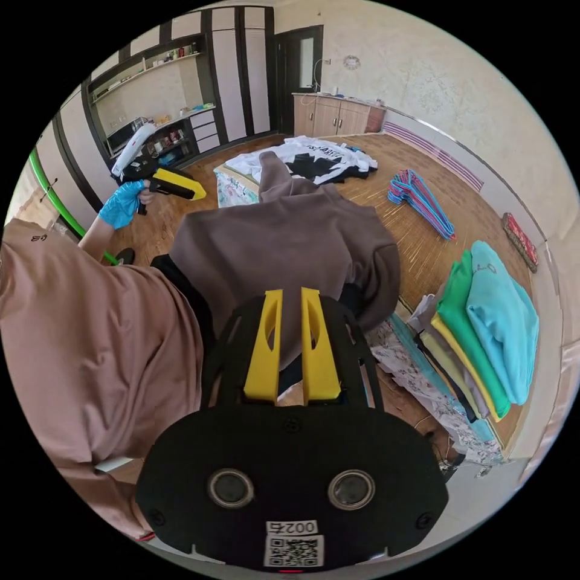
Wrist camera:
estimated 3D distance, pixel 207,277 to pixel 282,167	729 mm.
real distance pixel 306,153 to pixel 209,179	1814 mm.
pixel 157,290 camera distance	255 mm.
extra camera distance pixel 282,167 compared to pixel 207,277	381 mm.
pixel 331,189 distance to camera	623 mm.
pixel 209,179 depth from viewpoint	1912 mm.
